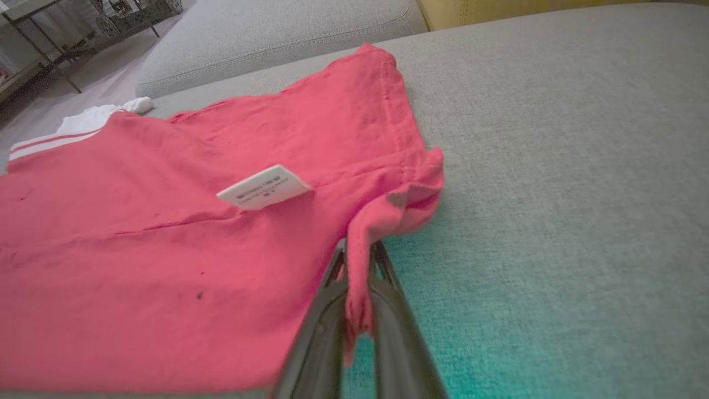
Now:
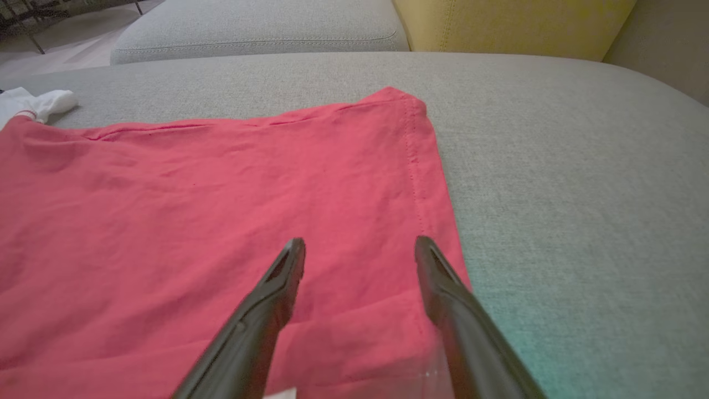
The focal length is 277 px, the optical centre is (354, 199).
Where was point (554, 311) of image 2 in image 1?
[639, 349]
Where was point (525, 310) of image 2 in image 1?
[605, 351]
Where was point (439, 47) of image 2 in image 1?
[459, 18]
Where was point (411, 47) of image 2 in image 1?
[428, 25]
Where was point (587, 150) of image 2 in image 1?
[658, 128]
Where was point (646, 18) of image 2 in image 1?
out of view
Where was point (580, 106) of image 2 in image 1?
[641, 69]
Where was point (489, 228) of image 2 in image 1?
[550, 250]
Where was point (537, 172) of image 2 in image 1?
[600, 167]
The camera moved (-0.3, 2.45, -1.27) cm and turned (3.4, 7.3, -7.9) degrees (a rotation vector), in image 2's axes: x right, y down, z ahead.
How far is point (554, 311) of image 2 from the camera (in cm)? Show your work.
In image 1: (639, 349)
Lens distortion: too large to triangulate
Estimated depth ≈ 11.1 cm
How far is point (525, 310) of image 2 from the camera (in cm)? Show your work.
In image 1: (605, 351)
Lens distortion: too large to triangulate
Estimated depth ≈ 11.2 cm
